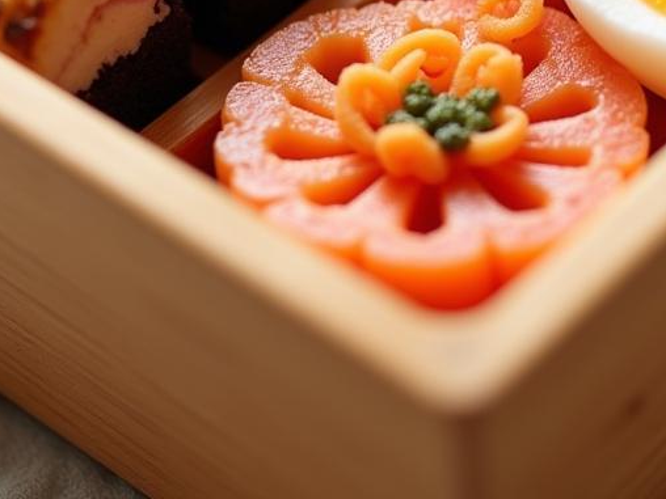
Q: The orange carrot slice at (408, 210) length? Report lengths in mm. Tell me briefly.
A: Approximately 50 mm.
Q: What's the z-distance of the orange carrot slice at (408, 210) from the camera? Report lengths in mm. Tell me briefly.
A: I'd say 337 mm.
